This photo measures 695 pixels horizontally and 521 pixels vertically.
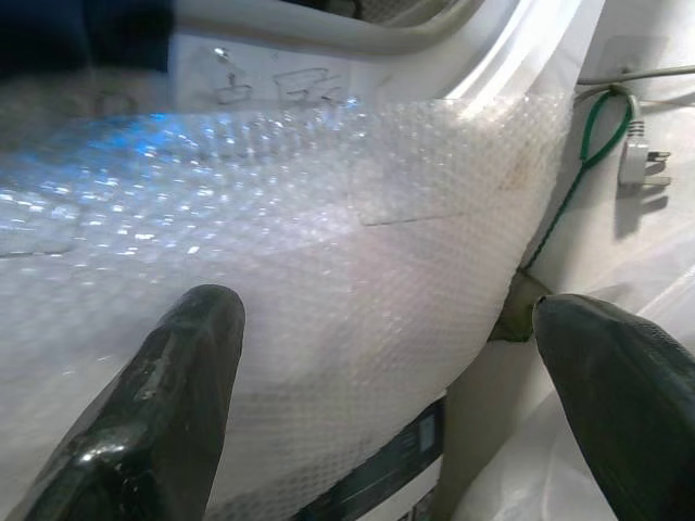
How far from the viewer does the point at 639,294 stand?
0.423 meters

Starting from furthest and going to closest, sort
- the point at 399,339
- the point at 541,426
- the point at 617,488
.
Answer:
the point at 541,426 → the point at 399,339 → the point at 617,488

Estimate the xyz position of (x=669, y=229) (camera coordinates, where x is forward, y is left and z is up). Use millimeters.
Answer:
(418, -306, 30)

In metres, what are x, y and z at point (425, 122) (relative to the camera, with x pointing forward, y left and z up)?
(0.282, -0.049, 0.088)

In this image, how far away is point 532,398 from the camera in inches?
21.21

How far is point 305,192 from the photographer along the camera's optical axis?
237mm

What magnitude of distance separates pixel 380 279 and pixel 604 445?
205 mm

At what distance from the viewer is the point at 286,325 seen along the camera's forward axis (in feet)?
0.805

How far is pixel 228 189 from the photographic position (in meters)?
0.213

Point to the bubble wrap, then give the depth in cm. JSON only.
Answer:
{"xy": [326, 250], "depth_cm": 24.5}

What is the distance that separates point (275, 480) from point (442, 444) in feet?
0.899

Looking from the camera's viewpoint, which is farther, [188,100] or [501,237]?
[501,237]

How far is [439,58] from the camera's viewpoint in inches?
11.10

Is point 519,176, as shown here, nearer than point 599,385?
No

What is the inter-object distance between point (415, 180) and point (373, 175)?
0.030m

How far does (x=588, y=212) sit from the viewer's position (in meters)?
0.481

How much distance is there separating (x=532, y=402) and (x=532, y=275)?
0.155 meters

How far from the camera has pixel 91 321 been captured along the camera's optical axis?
0.190m
